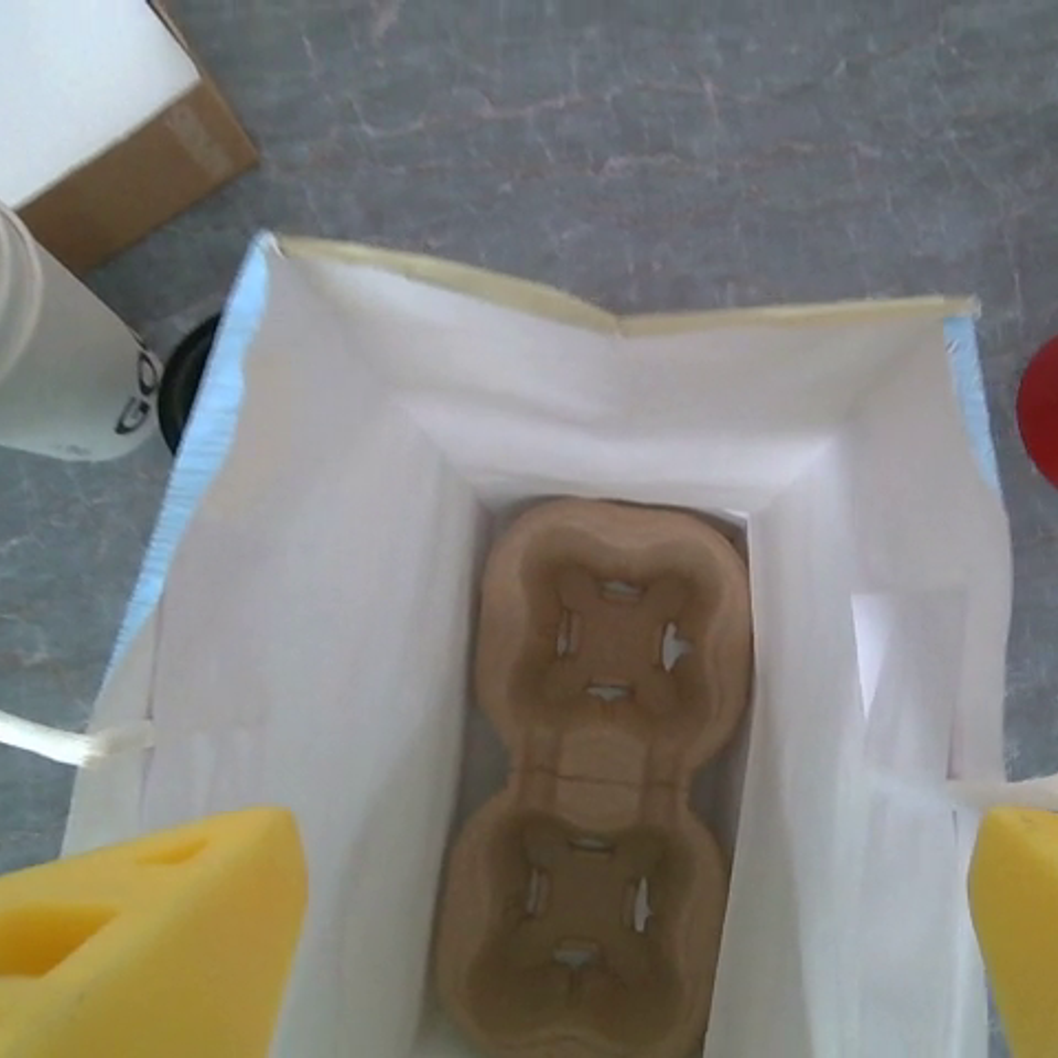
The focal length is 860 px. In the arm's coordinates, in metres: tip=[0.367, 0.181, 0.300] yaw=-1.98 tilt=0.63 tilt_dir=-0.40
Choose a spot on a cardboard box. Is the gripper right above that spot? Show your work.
Cardboard box: at (98, 111)
Going straight down, the gripper lands at: (638, 716)
Offset right in the picture ≈ -0.246 m
Offset up in the picture ≈ 0.270 m
Picture right, in the arm's axes = (cos(yaw), sin(yaw)) = (cos(-1.98), sin(-1.98)) = (-0.398, -0.917)
Picture up, in the arm's axes = (-sin(yaw), cos(yaw)) = (0.917, -0.398)
Move = offset right * picture right + offset up * picture up = -0.246 * (-0.398, -0.917) + 0.270 * (0.917, -0.398) = (0.345, 0.118) m
Goal = tip + move = (0.367, 0.181) + (0.345, 0.118) = (0.712, 0.299) m
Distance to move = sqrt(0.345^2 + 0.118^2) = 0.365 m
Lined up (within 0.02 m)? 0.365 >= 0.02, so no
